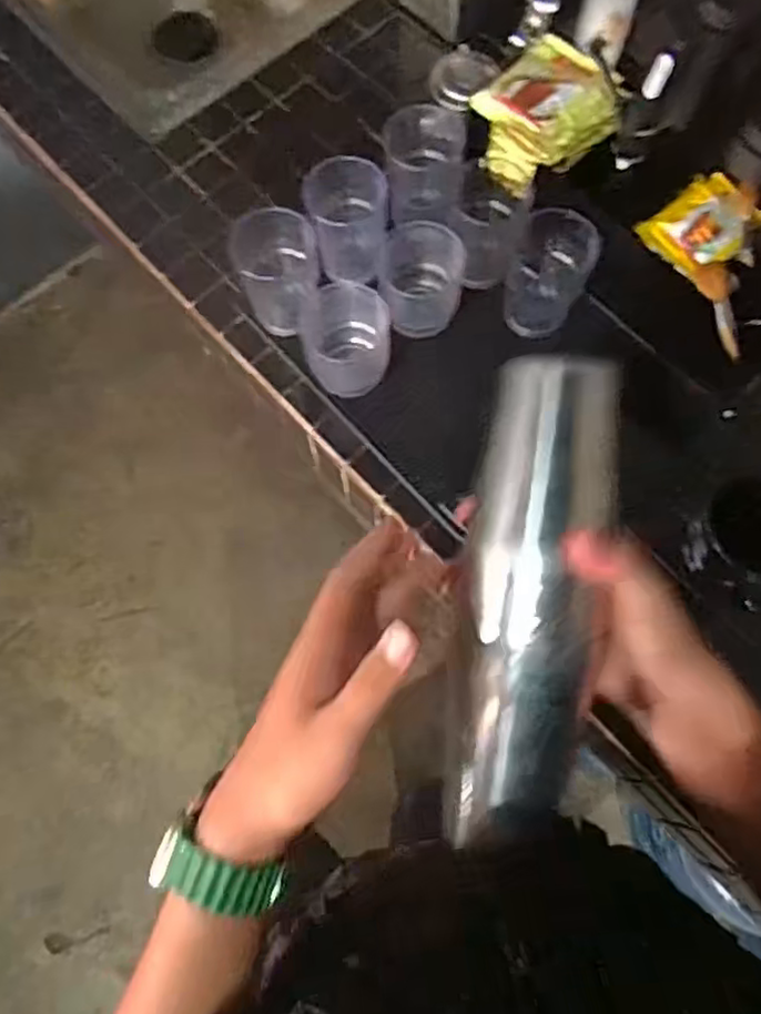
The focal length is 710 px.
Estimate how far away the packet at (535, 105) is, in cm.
71.6
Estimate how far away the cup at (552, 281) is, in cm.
71.1
